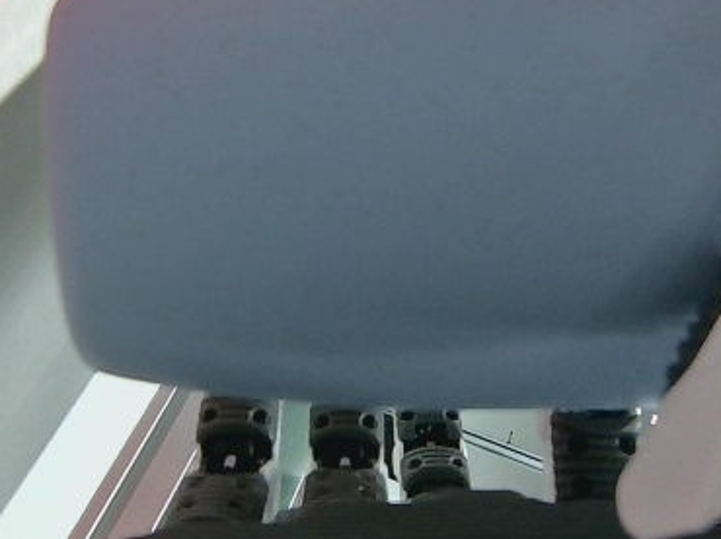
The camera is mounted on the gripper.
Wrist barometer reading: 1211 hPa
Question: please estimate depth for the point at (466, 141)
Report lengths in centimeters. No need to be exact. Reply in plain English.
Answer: From the viewpoint of this photo, the point at (466, 141) is 10 centimeters away.

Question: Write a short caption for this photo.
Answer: A big, smooth object with rounded corners fills the view above a row of dark, jointed mechanical parts.

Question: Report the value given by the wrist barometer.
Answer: 1211 hPa

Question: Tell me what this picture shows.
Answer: It shows a close-up of a large, smooth object with dark jointed parts along the bottom and a pale, rounded tip at the lower right.

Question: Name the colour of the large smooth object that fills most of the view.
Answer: The large smooth object is blue-grey.

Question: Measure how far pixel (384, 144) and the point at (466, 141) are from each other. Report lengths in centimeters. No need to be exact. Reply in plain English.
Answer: As the crow flies, pixel (384, 144) to the point at (466, 141) is 1 centimeter.

